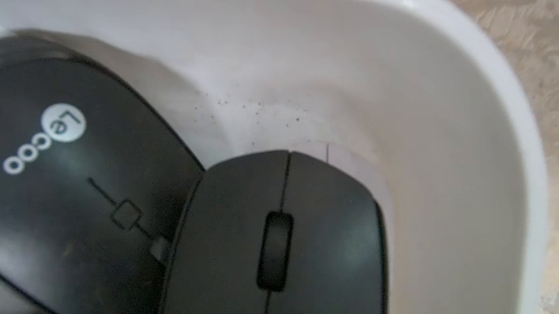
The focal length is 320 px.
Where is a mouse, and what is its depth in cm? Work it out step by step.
Location: (305, 283)
Edge pixels: (162, 300), (386, 310)
Span in pixels = √((386 - 162)² + (310 - 300)²) = 224 px
True span ≈ 5.6 cm
Distance from the camera = focal length · true span / span in pixels = 320 · 5.6 / 224 = 8.0 cm
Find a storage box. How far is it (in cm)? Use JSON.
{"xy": [525, 185], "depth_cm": 7.2}
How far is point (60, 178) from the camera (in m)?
0.08
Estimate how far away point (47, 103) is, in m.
0.08
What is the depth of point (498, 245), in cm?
7.9
